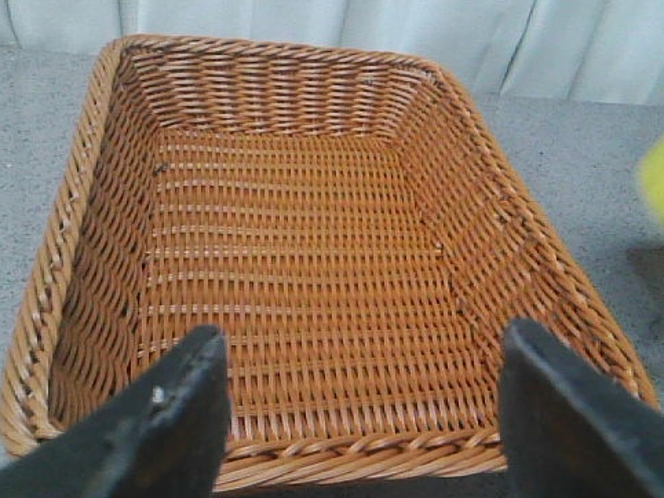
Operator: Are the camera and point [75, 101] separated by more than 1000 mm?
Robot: no
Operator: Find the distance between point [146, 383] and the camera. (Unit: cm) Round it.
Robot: around 9 cm
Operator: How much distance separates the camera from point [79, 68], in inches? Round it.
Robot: around 21 in
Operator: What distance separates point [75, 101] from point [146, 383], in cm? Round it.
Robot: around 46 cm
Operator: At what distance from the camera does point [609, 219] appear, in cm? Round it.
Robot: around 50 cm
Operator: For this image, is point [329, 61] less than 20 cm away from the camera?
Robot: no
